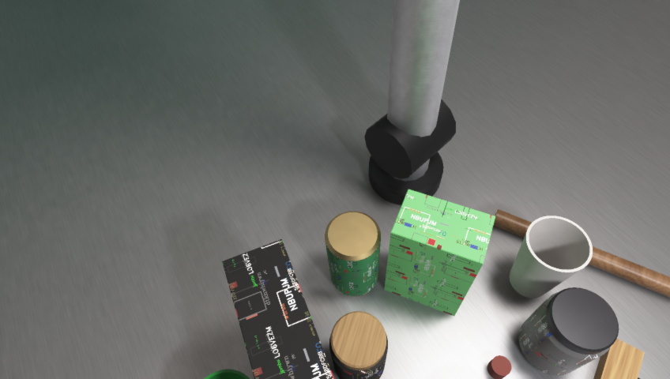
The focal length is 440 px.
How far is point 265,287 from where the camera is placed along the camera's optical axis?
389 millimetres

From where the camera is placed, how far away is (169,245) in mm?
657

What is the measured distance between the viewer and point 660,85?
0.785 m

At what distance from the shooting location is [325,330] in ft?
1.884

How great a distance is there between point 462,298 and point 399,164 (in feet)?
0.625

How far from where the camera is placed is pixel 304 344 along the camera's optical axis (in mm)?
359

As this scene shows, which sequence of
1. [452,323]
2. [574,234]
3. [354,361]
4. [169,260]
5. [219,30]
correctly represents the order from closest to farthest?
[354,361] < [574,234] < [452,323] < [169,260] < [219,30]

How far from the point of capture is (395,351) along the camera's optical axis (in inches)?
21.85

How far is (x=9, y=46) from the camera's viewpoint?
948mm

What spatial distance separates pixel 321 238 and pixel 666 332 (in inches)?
18.08

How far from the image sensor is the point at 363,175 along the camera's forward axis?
0.709 metres

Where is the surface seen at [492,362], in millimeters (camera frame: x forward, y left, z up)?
(520, -186, -205)

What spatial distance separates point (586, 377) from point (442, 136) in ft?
1.124

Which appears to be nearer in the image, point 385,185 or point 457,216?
point 457,216

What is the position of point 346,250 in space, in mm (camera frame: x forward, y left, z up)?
(502, -13, -70)

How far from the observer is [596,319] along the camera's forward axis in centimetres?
45.8

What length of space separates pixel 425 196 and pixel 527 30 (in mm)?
594

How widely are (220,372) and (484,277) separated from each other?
362 mm

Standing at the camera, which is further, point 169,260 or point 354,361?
point 169,260

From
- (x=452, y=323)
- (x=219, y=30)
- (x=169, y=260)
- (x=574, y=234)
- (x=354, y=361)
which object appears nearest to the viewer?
(x=354, y=361)

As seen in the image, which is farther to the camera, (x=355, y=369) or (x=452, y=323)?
(x=452, y=323)

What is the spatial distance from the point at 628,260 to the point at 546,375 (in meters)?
0.193

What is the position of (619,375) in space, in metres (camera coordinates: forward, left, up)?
(0.506, -0.327, -0.214)
